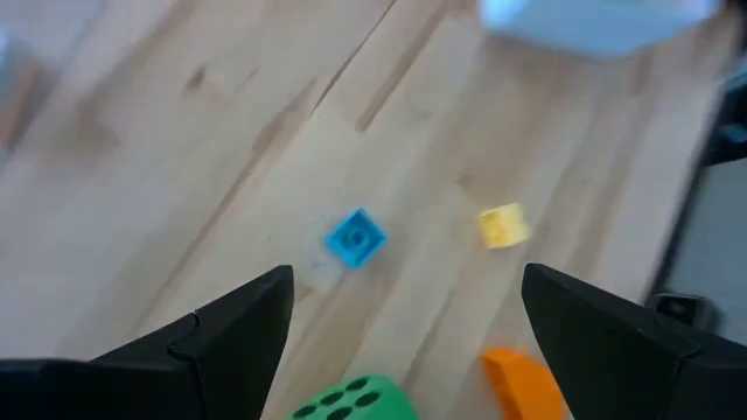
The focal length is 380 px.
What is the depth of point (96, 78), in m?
0.27
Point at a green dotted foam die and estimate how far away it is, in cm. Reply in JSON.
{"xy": [367, 398], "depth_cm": 22.7}
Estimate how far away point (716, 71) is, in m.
0.45
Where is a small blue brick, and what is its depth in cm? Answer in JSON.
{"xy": [356, 238], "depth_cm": 28.2}
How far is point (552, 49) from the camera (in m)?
0.38
